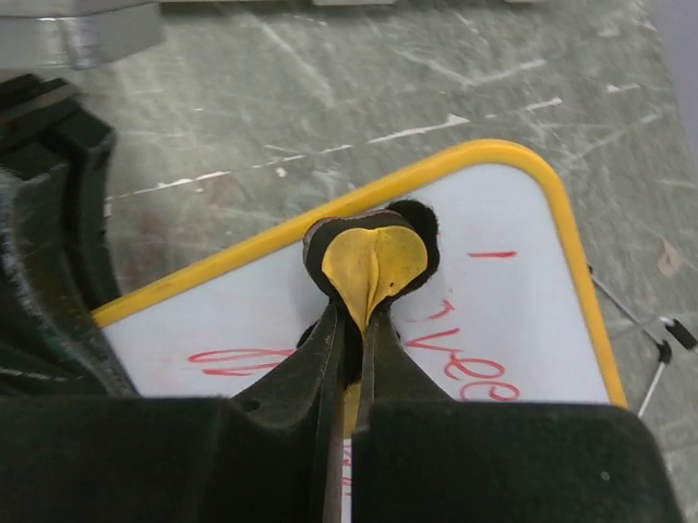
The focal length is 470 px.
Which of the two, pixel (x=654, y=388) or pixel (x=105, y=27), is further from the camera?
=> Pixel (x=654, y=388)
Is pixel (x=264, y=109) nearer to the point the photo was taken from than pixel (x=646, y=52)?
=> Yes
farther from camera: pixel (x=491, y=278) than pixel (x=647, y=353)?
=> No
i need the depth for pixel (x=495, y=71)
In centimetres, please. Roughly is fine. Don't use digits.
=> Forty-three centimetres
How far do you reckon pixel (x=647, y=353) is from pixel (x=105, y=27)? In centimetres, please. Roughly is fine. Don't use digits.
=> Fifty-four centimetres
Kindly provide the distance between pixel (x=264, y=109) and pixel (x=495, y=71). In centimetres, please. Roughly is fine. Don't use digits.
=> Twenty-two centimetres
